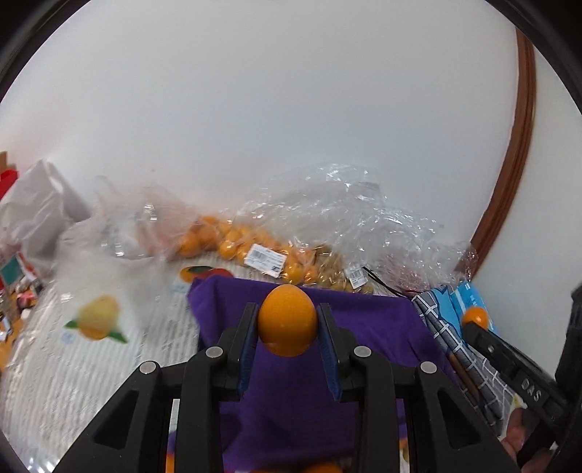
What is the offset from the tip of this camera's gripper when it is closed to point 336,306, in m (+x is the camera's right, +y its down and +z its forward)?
(0.072, 0.043, 0.185)

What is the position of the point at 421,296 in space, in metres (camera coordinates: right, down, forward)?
(0.237, 0.077, 0.338)

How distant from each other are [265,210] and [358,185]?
0.622 feet

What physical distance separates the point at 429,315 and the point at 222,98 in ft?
1.663

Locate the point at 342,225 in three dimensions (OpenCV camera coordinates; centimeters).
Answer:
(10.4, -5.1, 41.1)

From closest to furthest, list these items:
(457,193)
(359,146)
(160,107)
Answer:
1. (160,107)
2. (359,146)
3. (457,193)

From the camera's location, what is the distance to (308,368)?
0.755ft

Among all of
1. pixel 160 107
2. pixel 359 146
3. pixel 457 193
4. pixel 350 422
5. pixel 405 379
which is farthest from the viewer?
pixel 457 193

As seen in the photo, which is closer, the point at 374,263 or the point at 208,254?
the point at 208,254

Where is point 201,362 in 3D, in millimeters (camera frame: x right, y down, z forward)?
(-31, 39, 69)

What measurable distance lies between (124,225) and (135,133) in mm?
255

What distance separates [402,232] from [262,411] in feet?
1.445

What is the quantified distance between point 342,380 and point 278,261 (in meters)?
0.283

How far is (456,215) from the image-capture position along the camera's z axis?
489 millimetres

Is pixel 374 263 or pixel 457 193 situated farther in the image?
pixel 457 193

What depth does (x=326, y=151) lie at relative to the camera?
1.231 feet

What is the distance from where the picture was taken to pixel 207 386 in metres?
0.058

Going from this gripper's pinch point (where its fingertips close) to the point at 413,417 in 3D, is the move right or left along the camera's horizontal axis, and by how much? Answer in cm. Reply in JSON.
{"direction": "right", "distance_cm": 4.4}

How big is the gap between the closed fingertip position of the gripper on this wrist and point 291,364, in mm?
134

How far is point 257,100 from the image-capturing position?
31.2 cm

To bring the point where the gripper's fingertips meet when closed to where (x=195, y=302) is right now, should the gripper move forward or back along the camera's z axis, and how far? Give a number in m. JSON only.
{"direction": "forward", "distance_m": 0.097}

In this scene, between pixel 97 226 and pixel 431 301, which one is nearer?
pixel 97 226

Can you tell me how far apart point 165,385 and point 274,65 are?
1.385 ft

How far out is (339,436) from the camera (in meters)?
0.164

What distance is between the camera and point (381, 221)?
430 mm

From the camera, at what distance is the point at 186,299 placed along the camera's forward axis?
0.264 metres

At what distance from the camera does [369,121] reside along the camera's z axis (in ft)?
1.144
